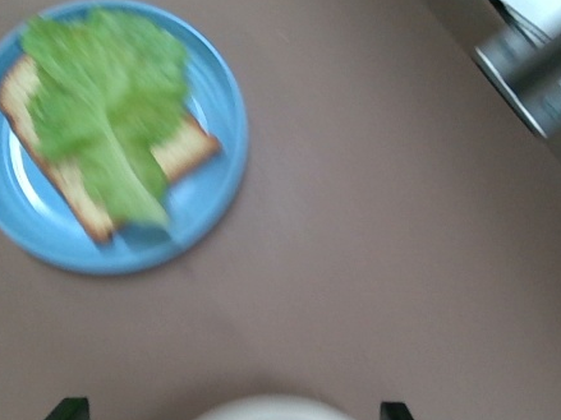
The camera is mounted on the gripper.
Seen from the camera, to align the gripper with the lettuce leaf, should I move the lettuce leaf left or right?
right
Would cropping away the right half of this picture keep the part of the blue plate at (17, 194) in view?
yes
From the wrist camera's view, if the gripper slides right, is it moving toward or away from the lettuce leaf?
away from
